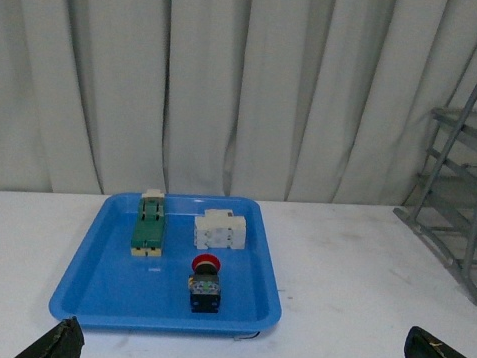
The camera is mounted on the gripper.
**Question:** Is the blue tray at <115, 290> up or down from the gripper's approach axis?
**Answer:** down

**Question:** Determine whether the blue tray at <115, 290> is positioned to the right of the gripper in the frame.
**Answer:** no

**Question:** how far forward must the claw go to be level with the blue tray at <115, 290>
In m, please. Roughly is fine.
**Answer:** 0.35 m

